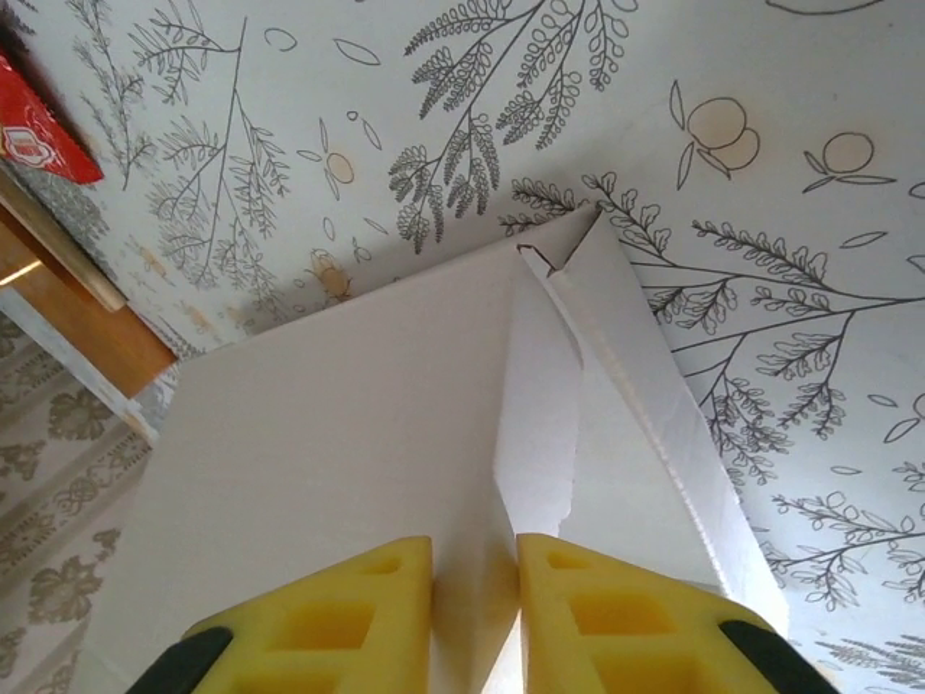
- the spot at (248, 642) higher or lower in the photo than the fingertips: lower
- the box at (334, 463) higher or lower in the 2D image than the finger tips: higher
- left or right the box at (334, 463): left
